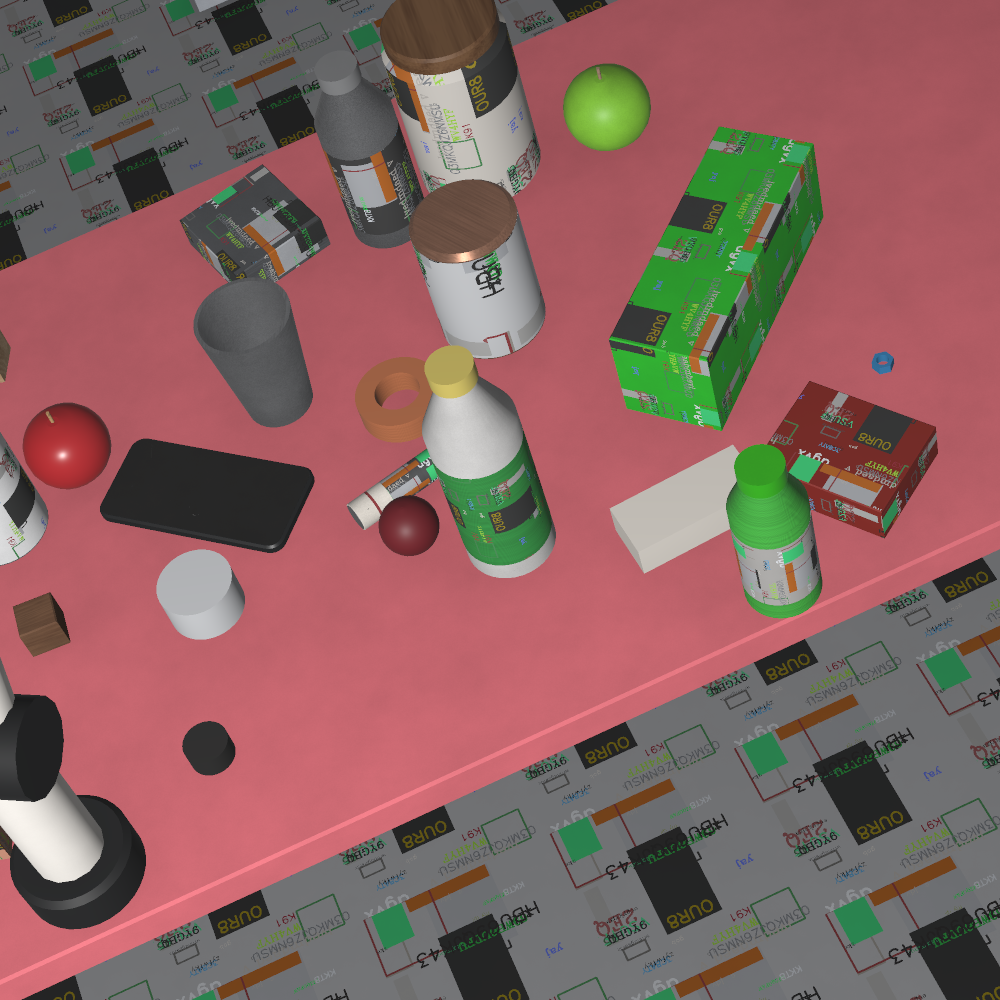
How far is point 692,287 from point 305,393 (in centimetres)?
28.4

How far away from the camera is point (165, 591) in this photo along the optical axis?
1.50m

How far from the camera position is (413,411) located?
5.117ft

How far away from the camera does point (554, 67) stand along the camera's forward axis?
175.3 centimetres

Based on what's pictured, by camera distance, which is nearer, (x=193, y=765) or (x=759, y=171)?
(x=193, y=765)

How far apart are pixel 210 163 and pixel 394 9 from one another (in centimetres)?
125.2

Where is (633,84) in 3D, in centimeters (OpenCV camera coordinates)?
(9.6, -29.9, 165.3)

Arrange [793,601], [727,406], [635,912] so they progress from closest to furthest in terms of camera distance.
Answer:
[793,601] → [727,406] → [635,912]

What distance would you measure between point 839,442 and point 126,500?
0.49 metres

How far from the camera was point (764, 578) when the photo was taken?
139.4 cm

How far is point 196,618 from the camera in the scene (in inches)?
58.60

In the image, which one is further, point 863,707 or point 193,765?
point 863,707

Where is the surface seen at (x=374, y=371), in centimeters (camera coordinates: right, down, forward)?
(-8.7, -8.9, 158.8)

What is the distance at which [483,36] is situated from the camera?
5.145 ft

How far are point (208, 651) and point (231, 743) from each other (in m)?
0.08

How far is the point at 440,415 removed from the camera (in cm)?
137.6

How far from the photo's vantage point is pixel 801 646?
2251mm

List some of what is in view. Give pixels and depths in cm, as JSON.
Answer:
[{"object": "jar", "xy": [459, 92], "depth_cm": 158.3}, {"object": "nut", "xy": [881, 358], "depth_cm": 152.4}]
